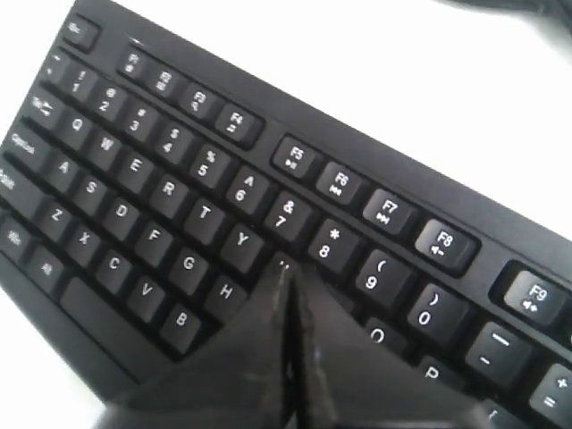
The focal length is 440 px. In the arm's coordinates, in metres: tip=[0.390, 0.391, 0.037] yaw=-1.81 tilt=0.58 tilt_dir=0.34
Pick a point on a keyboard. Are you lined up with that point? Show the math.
Keyboard: at (164, 174)
Spot straight below the gripper: (319, 306)
Error right in the picture ≈ -0.066 m
Error up in the picture ≈ 0.049 m
Picture right, in the arm's axes = (cos(yaw), sin(yaw)) = (cos(-1.81), sin(-1.81)) = (-0.237, -0.972)
Picture up, in the arm's axes = (-sin(yaw), cos(yaw)) = (0.972, -0.237)
Move = error right · picture right + error up · picture up = -0.066 · (-0.237, -0.972) + 0.049 · (0.972, -0.237) = (0.063, 0.053) m
Goal = tip + move = (0.390, 0.391) + (0.063, 0.053) = (0.453, 0.444) m
Distance to move = √(0.063² + 0.053²) = 0.082 m
Lined up (within 0.02 m)? 0.082 ≥ 0.02, so no
